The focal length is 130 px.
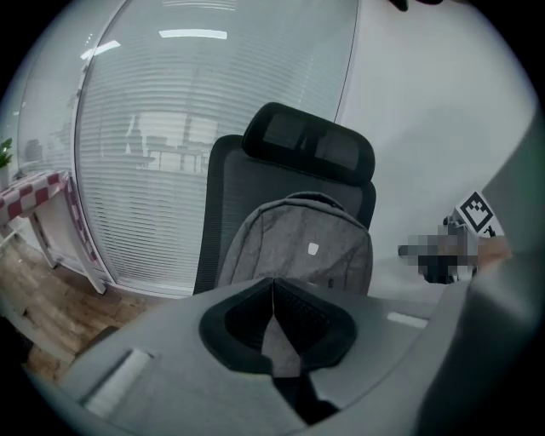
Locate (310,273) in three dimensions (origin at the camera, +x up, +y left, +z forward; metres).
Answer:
(-0.117, -0.078, 0.247)

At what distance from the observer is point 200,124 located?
1.051 feet

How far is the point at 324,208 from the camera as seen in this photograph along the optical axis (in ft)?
0.845

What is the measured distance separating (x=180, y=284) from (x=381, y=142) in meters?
1.306

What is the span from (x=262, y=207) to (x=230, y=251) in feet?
0.327

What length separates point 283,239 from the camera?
244mm

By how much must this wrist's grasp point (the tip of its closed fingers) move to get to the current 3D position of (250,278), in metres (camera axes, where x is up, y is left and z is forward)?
(-0.060, 0.049, 0.115)

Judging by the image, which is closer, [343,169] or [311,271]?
[311,271]

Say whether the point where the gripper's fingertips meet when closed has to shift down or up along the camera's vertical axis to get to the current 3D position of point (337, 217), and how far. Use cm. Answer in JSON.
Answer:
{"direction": "up", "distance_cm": 5.3}

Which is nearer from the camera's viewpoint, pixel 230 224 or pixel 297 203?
pixel 297 203

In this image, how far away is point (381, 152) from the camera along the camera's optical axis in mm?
484

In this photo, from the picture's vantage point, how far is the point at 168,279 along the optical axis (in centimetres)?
55.4

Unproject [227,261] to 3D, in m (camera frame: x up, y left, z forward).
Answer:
(-0.078, 0.080, 0.217)

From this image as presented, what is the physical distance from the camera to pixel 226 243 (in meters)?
0.279

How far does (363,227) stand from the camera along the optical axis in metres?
0.261

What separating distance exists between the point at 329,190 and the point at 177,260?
706 mm

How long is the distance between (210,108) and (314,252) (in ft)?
1.638

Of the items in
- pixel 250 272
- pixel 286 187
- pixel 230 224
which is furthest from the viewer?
pixel 286 187

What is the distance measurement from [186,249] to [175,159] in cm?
37.4

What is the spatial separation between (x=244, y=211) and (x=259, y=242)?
0.343ft

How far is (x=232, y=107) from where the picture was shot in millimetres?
323

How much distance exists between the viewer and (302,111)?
0.313m

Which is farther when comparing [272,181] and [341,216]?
[272,181]

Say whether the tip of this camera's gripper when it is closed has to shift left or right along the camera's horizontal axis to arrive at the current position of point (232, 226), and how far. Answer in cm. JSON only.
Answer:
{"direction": "left", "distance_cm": 10.3}

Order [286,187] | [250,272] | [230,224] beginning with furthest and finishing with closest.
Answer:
[286,187], [230,224], [250,272]

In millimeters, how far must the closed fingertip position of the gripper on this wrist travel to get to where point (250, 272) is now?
135

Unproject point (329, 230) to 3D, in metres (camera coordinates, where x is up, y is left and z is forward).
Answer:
(-0.027, -0.119, 0.256)
